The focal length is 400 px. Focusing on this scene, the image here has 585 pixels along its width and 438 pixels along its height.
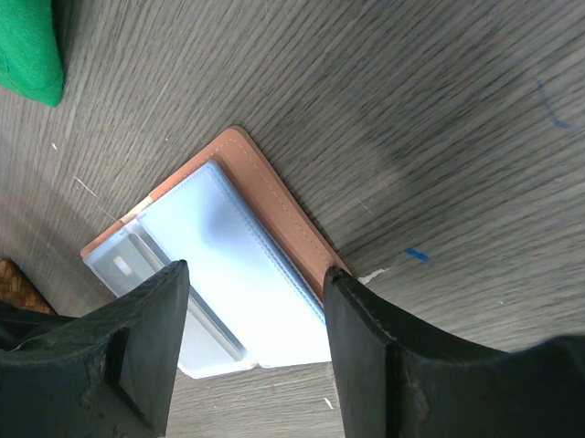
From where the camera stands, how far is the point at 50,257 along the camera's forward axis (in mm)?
271

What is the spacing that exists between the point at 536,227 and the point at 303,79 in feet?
0.25

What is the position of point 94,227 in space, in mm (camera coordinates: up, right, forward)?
(-5, -113, 217)

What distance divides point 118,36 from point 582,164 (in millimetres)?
146

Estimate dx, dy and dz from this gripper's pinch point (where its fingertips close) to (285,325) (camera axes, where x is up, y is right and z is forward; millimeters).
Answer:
(-26, 11, 22)

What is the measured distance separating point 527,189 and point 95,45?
151mm

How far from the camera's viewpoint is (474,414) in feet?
0.17

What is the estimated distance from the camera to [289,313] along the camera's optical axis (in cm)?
16.5

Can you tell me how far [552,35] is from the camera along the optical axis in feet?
0.29

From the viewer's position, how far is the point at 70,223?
0.23 metres

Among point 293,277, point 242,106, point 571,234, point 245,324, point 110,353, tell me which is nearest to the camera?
point 110,353

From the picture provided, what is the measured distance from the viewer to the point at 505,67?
0.09 metres

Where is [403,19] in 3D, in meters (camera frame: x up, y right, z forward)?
(0.048, 0.026, 0.097)

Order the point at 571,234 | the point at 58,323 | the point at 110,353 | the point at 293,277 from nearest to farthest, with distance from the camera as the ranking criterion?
the point at 110,353 < the point at 571,234 < the point at 293,277 < the point at 58,323

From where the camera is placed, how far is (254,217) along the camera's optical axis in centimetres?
14.7

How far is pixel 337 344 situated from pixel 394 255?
0.04 meters

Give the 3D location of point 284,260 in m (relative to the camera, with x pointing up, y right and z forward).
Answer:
(-0.016, -0.003, 0.152)

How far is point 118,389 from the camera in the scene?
2.93 inches

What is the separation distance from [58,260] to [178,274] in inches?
7.41

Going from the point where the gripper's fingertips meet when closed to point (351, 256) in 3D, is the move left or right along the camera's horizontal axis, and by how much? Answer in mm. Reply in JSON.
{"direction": "right", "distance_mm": 36}

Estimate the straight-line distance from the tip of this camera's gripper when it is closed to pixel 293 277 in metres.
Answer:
0.02

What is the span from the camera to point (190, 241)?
167mm

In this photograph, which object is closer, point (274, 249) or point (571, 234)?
point (571, 234)

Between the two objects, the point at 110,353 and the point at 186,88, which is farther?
the point at 186,88

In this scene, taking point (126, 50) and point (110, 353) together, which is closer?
point (110, 353)

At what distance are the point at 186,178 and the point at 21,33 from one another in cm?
7.1

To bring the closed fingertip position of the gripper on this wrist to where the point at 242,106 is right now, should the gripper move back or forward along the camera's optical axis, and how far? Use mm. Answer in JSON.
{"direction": "back", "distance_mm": 18}
